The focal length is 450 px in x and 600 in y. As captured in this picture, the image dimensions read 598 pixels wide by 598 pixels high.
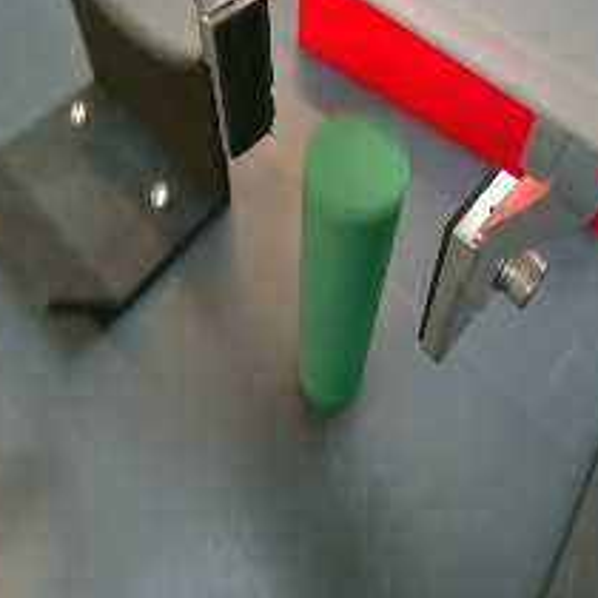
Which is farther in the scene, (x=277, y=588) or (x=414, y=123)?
(x=414, y=123)

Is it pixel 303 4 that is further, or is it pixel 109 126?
pixel 303 4

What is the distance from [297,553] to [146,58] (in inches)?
7.68

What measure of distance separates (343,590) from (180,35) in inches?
11.60

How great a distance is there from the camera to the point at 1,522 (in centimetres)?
18.4

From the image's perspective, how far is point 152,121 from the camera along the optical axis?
0.865 ft

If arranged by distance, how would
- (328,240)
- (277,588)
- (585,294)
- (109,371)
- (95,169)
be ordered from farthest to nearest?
1. (95,169)
2. (585,294)
3. (109,371)
4. (277,588)
5. (328,240)

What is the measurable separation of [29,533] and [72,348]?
0.211 ft

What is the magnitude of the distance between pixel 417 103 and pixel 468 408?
0.514 feet

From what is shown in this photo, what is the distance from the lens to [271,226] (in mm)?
252

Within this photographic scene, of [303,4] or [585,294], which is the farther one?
[303,4]

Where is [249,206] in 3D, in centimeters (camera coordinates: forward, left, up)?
(25.8, 2.9, 4.0)

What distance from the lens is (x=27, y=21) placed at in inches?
12.91

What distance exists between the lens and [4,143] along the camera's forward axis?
0.903 feet

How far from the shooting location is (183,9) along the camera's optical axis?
1.115 ft

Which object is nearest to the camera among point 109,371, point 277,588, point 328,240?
point 328,240

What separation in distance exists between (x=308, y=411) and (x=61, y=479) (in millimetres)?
109

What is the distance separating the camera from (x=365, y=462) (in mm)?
196

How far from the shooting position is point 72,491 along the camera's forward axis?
0.189 m

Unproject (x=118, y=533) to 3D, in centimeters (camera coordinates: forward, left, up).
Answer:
(18.3, 7.4, -7.2)

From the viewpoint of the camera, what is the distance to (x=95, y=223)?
0.791 feet

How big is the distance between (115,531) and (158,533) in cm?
1.8

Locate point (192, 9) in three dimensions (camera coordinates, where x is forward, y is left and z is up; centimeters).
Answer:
(34.0, 8.1, 16.5)
